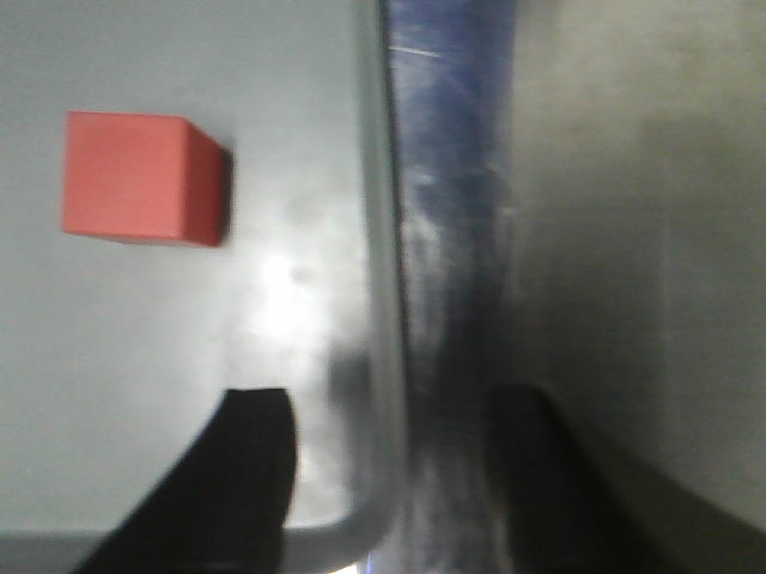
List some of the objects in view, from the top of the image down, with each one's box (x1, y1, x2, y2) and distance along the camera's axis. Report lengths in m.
1. gray tray: [0, 0, 405, 573], 0.203 m
2. red cube: [62, 111, 227, 246], 0.169 m

